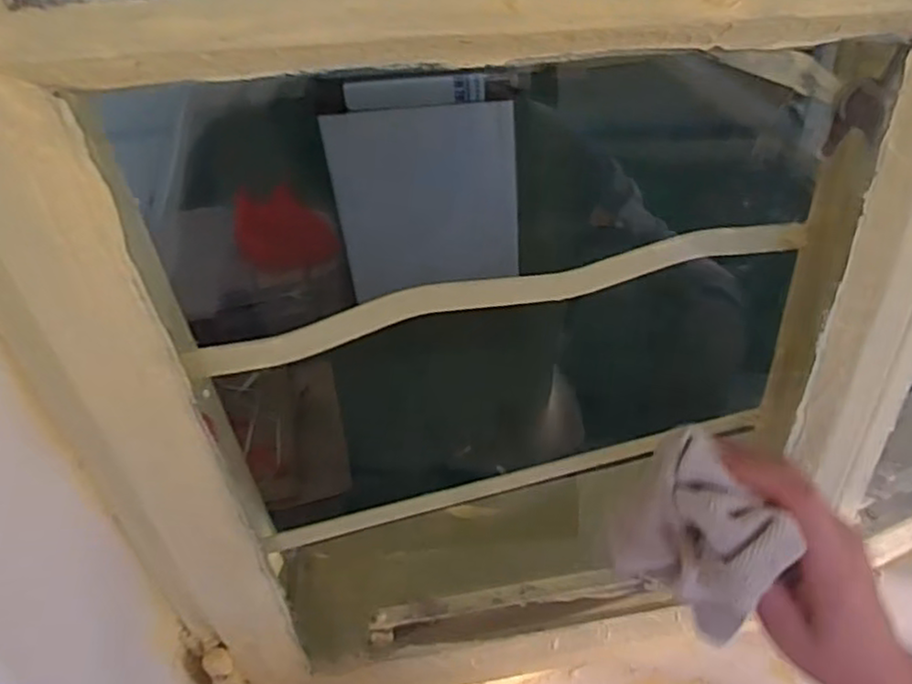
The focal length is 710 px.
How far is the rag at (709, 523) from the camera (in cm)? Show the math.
Edges: (657, 450), (792, 568)
Real span ≈ 8.3 cm
Span in the image = √((792 - 657)² + (568 - 450)²) = 179 px
Distance = focal length · real span / span in the image = 710 · 8.3 / 179 = 32.9 cm
